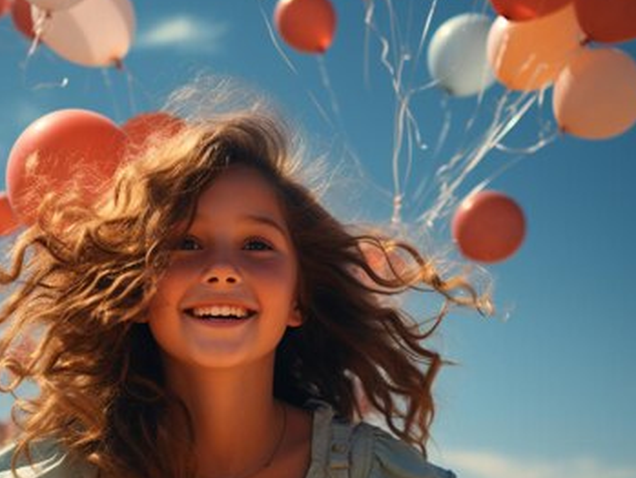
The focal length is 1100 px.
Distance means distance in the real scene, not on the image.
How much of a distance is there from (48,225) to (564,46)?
3048 mm

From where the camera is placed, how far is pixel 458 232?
5825mm

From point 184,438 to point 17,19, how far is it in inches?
147

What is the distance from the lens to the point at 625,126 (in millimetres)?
5191

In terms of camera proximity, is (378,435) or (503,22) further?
(503,22)

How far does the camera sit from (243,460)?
2.21m

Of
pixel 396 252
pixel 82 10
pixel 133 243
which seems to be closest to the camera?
pixel 133 243

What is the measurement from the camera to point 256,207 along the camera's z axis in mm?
2247

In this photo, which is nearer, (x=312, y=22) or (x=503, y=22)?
(x=503, y=22)

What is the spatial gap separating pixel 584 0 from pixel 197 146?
239cm

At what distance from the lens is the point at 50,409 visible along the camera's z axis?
2.21 metres

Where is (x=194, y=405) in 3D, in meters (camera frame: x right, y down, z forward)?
(-0.25, 0.34, 2.25)

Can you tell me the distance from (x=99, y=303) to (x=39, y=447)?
0.31 meters

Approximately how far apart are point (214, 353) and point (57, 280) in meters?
0.49

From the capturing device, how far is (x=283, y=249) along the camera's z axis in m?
2.22

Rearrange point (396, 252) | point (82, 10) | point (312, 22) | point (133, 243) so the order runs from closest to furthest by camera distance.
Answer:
point (133, 243) < point (396, 252) < point (82, 10) < point (312, 22)

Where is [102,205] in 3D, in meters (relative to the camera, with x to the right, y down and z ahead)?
(-0.48, -0.07, 2.41)

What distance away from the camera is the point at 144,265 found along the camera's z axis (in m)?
2.16

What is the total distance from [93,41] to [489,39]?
183cm

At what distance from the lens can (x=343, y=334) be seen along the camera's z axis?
8.04 feet

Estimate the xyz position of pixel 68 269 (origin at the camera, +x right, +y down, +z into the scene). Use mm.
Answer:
(-538, 65, 2344)

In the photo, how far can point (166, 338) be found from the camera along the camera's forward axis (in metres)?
2.15

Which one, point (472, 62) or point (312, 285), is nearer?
point (312, 285)
